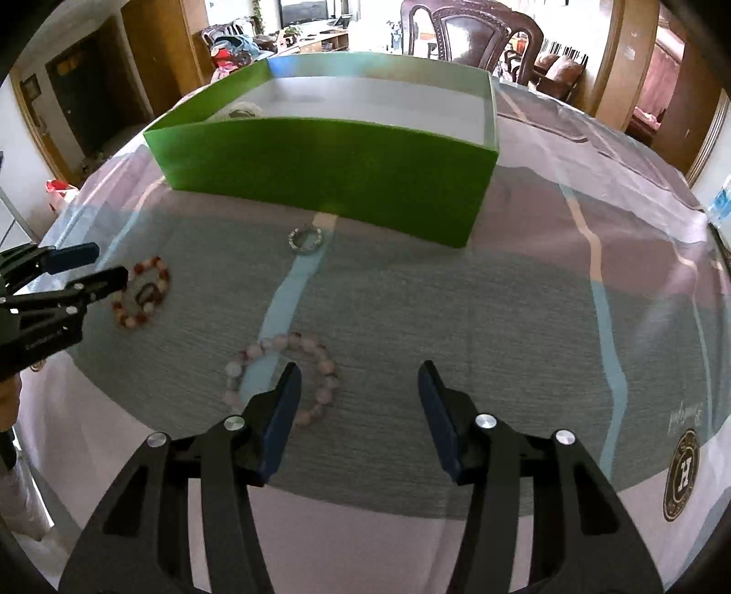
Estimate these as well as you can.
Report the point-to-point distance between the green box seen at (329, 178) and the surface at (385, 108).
7.7 in.
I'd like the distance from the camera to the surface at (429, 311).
5.9 in.
